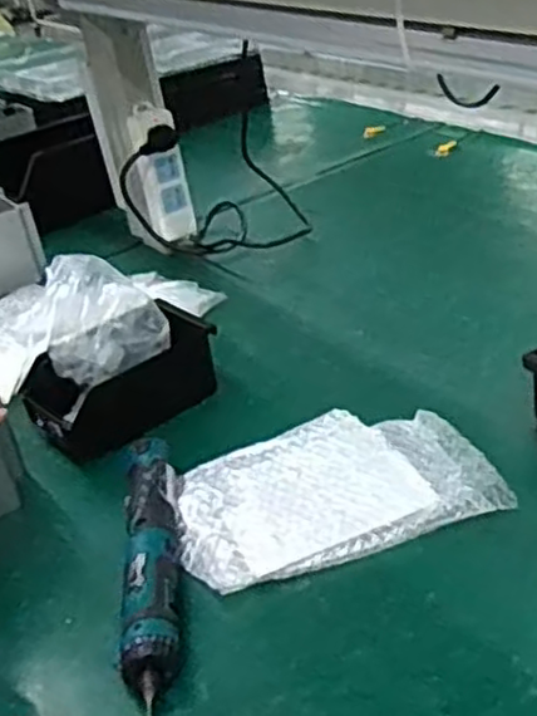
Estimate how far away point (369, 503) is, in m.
0.74
